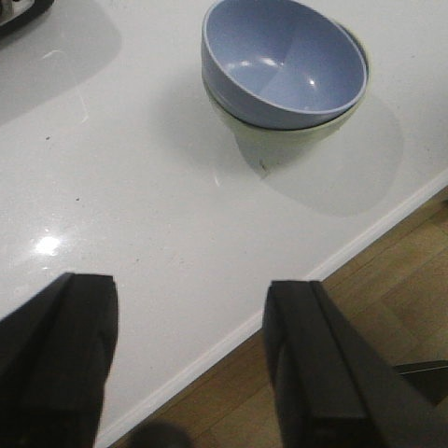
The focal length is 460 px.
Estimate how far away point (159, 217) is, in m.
0.377
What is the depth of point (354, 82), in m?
0.364
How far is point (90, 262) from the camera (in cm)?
36.3
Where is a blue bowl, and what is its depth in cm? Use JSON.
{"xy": [284, 69], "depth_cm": 41.1}
